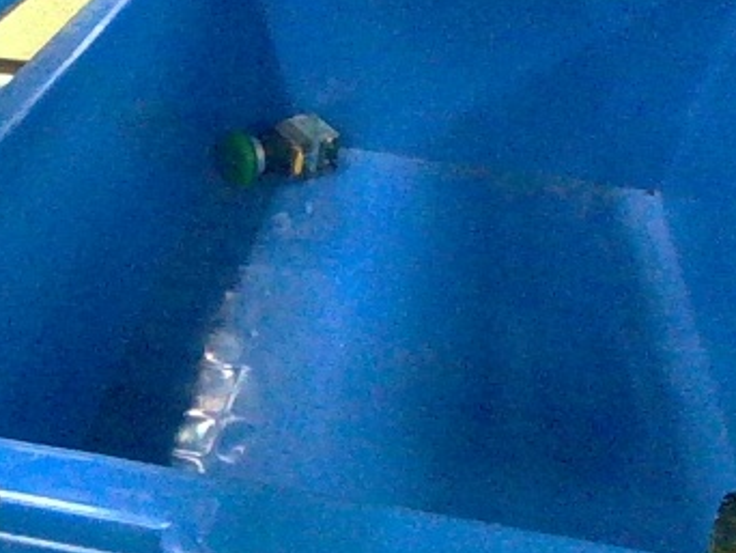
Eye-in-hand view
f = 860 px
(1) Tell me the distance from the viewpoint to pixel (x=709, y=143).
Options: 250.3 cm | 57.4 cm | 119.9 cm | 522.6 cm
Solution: 57.4 cm
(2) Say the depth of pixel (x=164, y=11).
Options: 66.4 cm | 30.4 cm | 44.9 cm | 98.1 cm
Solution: 44.9 cm
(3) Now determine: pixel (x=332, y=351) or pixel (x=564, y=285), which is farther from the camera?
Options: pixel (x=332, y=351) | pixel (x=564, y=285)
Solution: pixel (x=564, y=285)
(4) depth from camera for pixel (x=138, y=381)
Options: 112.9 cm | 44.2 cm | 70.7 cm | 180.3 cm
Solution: 44.2 cm
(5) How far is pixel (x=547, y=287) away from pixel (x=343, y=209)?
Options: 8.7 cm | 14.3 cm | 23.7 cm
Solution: 14.3 cm
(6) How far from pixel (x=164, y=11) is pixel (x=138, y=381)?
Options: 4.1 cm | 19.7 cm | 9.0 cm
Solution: 19.7 cm
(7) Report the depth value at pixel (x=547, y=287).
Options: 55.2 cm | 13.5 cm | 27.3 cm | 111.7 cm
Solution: 55.2 cm
